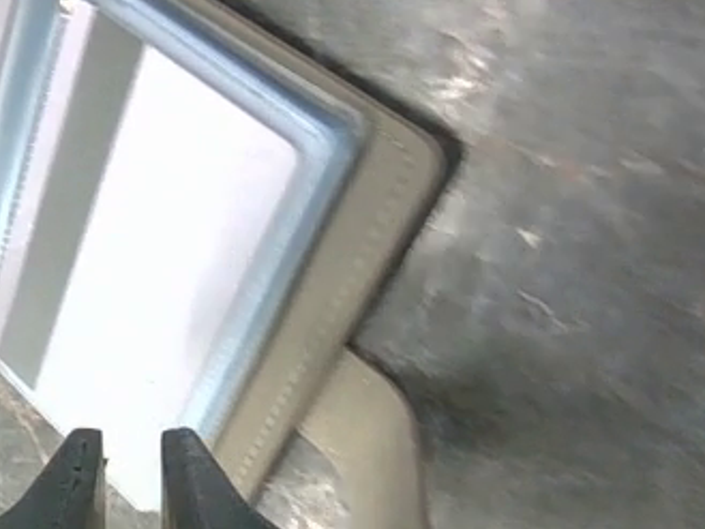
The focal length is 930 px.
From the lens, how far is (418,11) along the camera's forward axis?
14.7cm

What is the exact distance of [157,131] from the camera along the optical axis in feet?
0.53

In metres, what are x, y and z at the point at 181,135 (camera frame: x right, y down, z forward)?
(-0.030, -0.022, 0.159)

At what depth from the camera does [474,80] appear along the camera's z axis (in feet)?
0.48

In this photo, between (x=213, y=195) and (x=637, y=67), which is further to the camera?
(x=213, y=195)

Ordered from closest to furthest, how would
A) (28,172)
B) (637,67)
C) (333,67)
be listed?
(637,67) < (333,67) < (28,172)

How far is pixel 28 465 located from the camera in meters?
0.23

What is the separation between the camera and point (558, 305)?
5.82 inches

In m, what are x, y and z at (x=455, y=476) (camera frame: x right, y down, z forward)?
(0.017, 0.037, 0.164)

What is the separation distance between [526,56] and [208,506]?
78mm

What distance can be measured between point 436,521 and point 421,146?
2.63 inches

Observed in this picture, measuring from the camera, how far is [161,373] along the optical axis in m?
0.18

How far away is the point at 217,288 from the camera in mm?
166

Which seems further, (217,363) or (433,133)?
(217,363)

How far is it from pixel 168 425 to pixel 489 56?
91mm

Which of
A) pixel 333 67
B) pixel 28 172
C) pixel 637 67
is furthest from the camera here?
pixel 28 172

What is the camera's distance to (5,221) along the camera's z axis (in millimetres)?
189

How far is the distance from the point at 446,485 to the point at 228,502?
0.07m

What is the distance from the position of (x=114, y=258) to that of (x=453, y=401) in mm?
68

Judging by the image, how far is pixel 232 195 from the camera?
0.16m

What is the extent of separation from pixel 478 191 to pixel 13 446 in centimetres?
14.4

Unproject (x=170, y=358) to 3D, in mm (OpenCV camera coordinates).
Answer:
(-35, 18, 176)

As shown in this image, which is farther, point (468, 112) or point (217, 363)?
point (217, 363)
